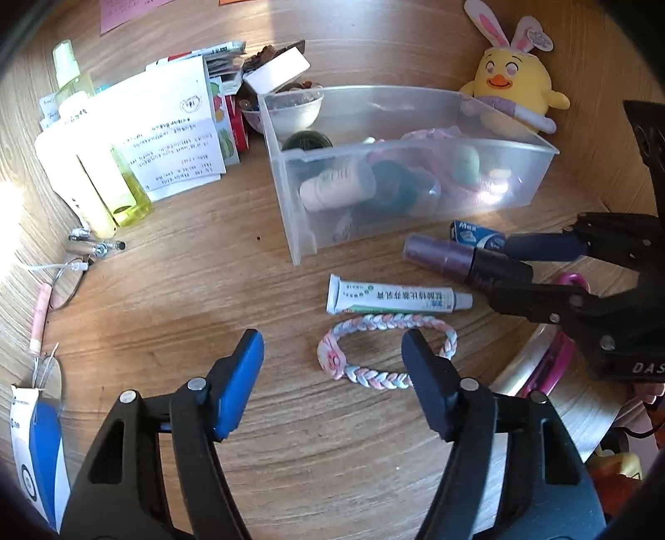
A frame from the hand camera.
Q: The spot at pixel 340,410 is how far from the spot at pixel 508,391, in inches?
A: 3.4 inches
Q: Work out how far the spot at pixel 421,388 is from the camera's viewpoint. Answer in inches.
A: 3.2 inches
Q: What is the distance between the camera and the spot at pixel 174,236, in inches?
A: 7.6 inches
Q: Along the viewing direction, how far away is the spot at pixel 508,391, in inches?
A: 3.7 inches
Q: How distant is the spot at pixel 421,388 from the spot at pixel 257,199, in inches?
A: 7.8 inches
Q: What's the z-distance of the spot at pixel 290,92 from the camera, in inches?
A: 8.2 inches
